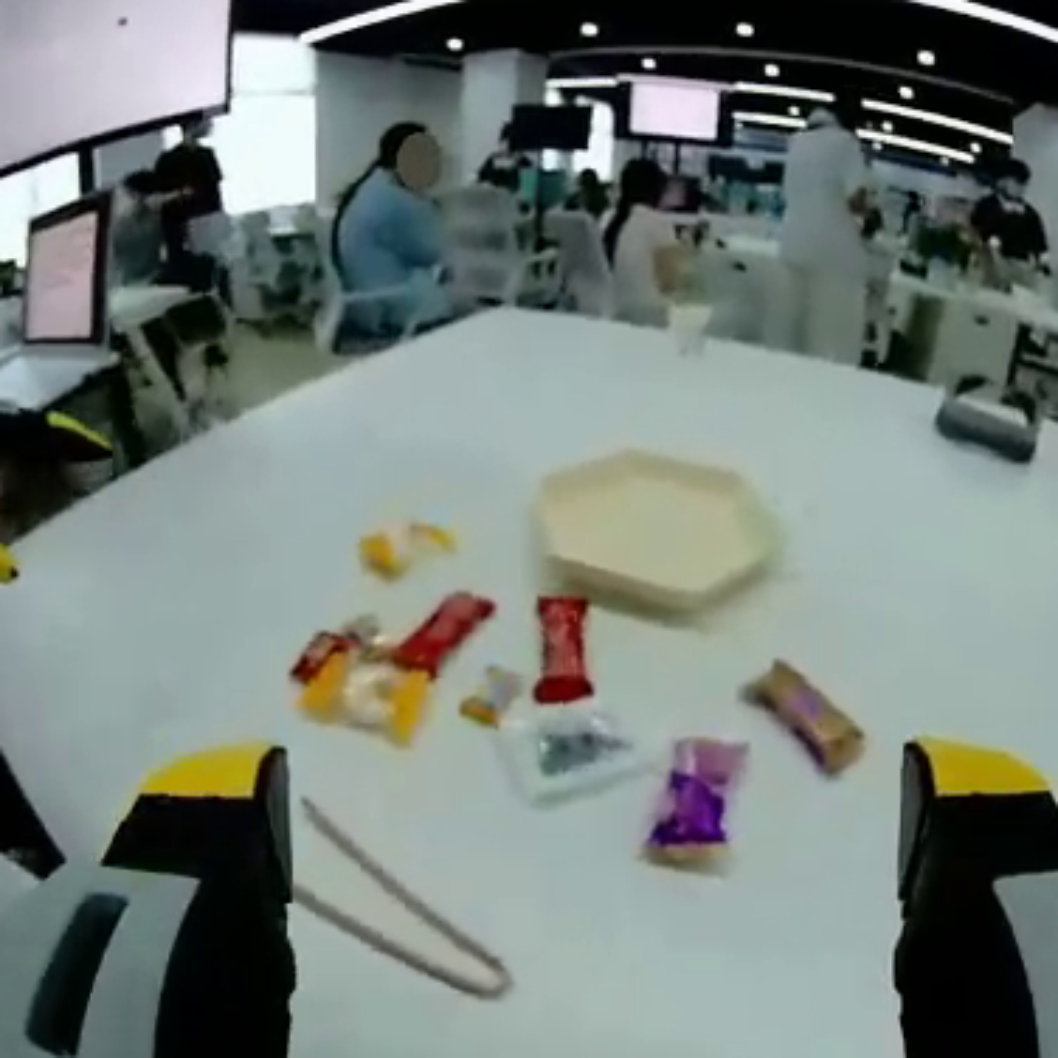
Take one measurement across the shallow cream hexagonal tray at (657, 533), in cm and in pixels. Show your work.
Physical size ≈ 20.3 cm
Edges: (536, 508), (772, 562)
Size in the image = √((772 − 536)² + (562 − 508)²) = 242 px
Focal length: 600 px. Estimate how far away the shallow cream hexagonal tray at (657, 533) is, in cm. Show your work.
Depth = focal length × physical size ÷ size in the image = 600 × 20.3 ÷ 242 = 50.3 cm
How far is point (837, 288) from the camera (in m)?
2.226
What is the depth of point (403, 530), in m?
0.475
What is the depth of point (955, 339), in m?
2.379
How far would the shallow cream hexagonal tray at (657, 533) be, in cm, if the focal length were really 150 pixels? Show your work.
Depth = focal length × physical size ÷ size in the image = 150 × 20.3 ÷ 242 = 12.6 cm
